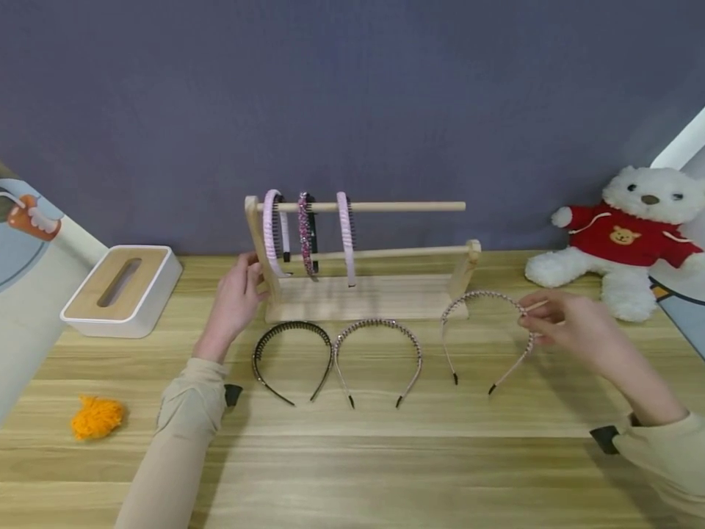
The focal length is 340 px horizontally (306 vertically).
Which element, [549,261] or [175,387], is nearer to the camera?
[175,387]

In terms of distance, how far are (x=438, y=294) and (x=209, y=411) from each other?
40.3 cm

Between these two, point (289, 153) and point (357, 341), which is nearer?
point (289, 153)

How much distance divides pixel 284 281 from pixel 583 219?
0.538 meters

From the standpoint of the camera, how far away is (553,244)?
26.92 inches

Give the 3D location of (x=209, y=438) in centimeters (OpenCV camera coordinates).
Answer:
(-16.2, 21.8, 37.8)

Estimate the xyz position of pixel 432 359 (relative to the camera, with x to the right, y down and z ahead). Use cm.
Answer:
(11.8, 15.8, 51.8)

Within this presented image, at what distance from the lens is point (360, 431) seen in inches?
17.78

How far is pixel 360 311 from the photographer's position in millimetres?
574

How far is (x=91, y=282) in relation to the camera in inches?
21.67

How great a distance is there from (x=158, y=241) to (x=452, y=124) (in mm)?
544

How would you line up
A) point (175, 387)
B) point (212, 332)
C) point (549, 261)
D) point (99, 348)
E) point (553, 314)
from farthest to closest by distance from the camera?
point (549, 261) → point (99, 348) → point (553, 314) → point (212, 332) → point (175, 387)

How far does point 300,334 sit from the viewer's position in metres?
0.548

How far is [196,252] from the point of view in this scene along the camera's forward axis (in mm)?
662

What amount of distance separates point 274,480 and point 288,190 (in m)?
0.422

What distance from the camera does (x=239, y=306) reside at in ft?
1.408

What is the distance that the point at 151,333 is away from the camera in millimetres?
550

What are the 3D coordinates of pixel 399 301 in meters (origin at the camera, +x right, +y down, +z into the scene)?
(0.080, 0.071, 0.589)

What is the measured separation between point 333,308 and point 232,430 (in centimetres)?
24.5

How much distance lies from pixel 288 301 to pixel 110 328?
27.4 centimetres

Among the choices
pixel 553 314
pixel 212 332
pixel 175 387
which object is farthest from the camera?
pixel 553 314

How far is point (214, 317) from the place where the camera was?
418 mm

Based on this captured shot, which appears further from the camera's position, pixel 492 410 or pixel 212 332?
pixel 492 410
